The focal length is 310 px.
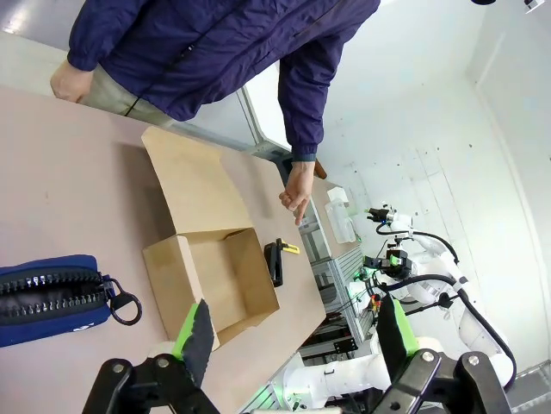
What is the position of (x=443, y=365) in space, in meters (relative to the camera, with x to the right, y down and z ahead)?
(0.064, 0.059, 0.097)

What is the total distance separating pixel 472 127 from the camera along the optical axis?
2.802 metres

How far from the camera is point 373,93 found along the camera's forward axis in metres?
2.922

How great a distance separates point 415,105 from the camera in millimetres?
3046

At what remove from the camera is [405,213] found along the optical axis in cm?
316.2

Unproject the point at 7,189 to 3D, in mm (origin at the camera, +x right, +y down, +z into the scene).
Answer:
(-345, -29, 291)

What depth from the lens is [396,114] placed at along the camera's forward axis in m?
3.142

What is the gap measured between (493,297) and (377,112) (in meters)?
2.442

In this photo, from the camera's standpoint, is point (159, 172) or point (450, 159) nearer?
point (159, 172)

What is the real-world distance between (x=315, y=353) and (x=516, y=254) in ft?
8.043

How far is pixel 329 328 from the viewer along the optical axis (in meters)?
2.191

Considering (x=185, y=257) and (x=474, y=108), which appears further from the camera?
(x=474, y=108)

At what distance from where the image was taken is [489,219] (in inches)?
109.01

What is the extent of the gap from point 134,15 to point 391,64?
2.598 meters

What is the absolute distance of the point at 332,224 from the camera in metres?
2.131

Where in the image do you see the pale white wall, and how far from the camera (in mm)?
(430, 103), 2972 mm

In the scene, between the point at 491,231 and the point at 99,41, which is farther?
the point at 491,231

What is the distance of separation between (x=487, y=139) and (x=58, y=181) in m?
3.568
